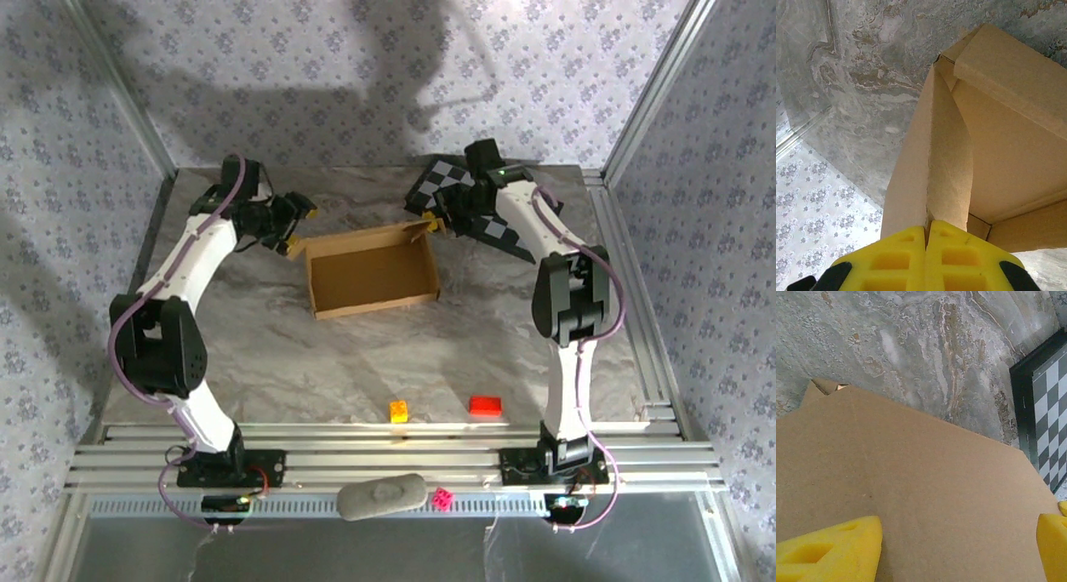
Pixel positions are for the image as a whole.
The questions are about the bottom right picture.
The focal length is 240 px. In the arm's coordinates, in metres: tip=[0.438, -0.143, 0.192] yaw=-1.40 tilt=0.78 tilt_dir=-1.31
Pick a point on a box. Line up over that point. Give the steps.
Box: at (907, 473)
Where the gripper would land: (908, 491)
Error right in the picture ~ 0.008 m
Error up in the picture ~ 0.003 m
Picture right, in the arm's axes = (cos(yaw), sin(yaw)) = (cos(-1.40), sin(-1.40)) = (0.170, -0.985)
Picture up, in the arm's axes = (-sin(yaw), cos(yaw)) = (0.985, 0.170)
Move = error right * picture right + error up * picture up = 0.008 * (0.170, -0.985) + 0.003 * (0.985, 0.170) = (0.004, -0.007) m
Goal = tip + move = (0.438, -0.143) + (0.004, -0.007) = (0.442, -0.150) m
Length of the move = sqrt(0.004**2 + (-0.007)**2) = 0.008 m
Lined up already (within 0.02 m)? 0.008 < 0.02, so yes
